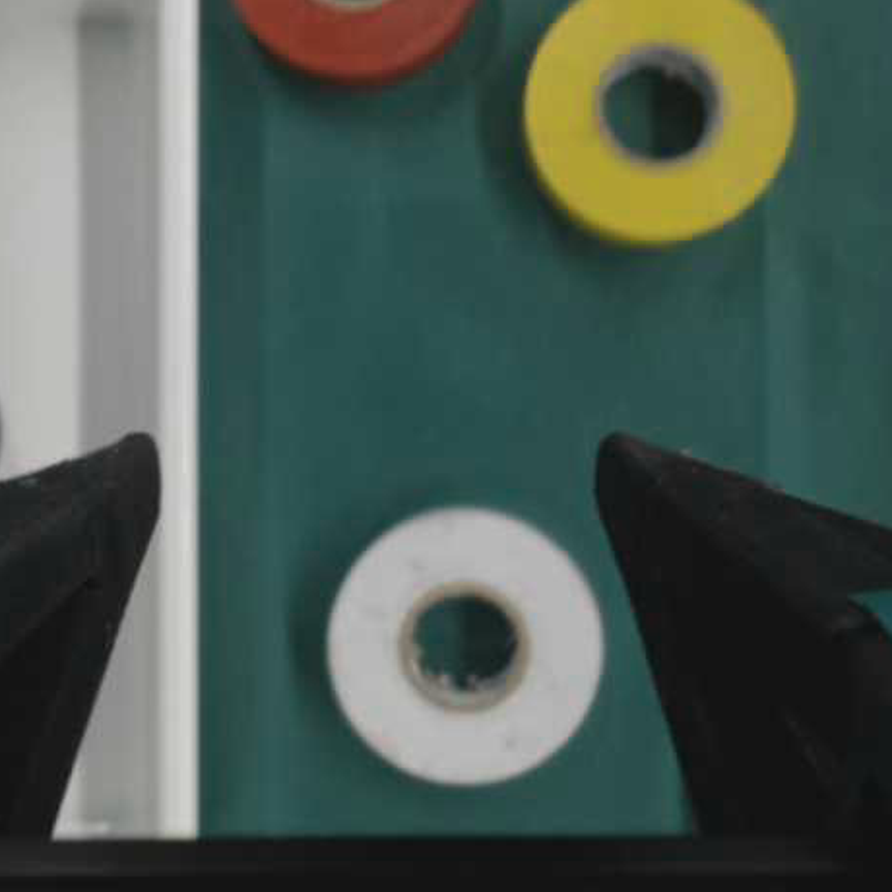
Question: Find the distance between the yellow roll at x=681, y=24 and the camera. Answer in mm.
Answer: 341

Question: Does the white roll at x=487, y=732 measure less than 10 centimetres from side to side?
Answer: yes

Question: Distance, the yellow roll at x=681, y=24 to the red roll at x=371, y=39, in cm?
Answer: 8.6

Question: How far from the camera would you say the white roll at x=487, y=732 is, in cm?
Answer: 34.3

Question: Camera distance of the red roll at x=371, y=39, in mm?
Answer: 344

